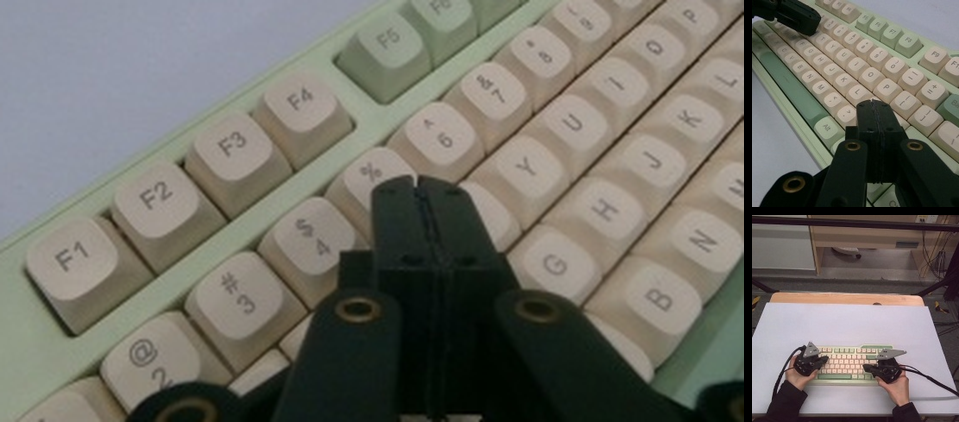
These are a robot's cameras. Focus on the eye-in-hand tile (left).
the keyboard near (577,81) z distance from camera	14.0 cm
closer to camera (the spot at pixel (406,198) vs the spot at pixel (452,46))	The spot at pixel (406,198)
the spot at pixel (343,8) depth value	19.3 cm
closest between the spot at pixel (283,328) and the spot at pixel (527,148)	The spot at pixel (283,328)
camera-to-spot at pixel (502,381) distance	6.7 cm
the spot at pixel (515,328) observed depth	6.5 cm
